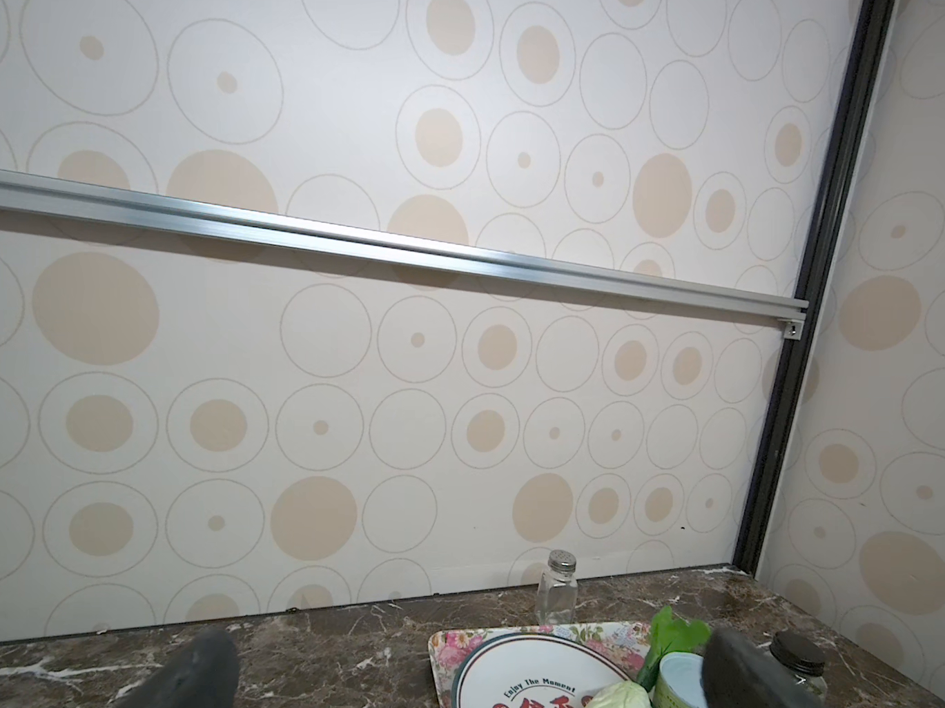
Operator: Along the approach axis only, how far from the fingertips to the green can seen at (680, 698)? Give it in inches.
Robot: Around 7.6 in
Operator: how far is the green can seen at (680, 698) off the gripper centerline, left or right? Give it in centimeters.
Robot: Right: 19.3 cm
